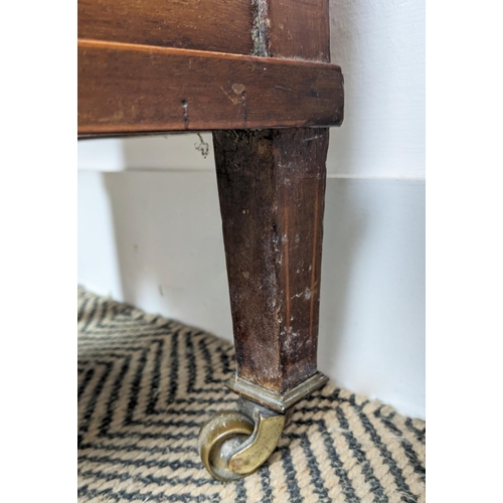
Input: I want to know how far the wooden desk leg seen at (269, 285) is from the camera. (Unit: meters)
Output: 0.372 meters.
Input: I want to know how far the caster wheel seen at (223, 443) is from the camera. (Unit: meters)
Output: 0.397 meters.
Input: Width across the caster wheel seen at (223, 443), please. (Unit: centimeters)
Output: 2.0 centimeters.
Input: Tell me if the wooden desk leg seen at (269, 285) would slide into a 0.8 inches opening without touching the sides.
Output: Nope.
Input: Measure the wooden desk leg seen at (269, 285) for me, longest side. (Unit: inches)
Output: 6.2 inches.
